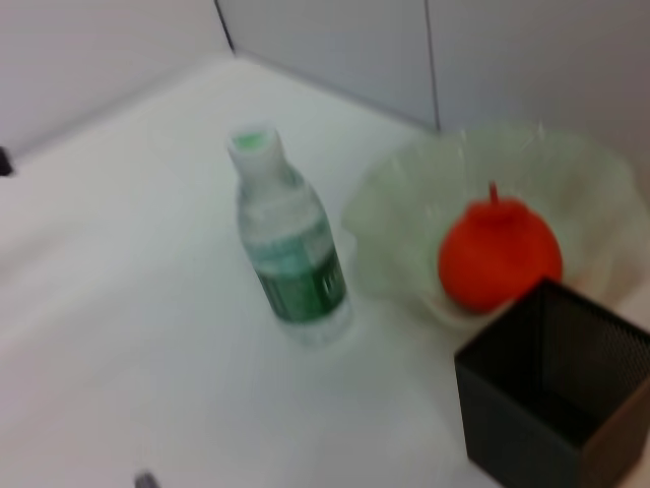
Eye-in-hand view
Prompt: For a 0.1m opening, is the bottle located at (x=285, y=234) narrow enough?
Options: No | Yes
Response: Yes

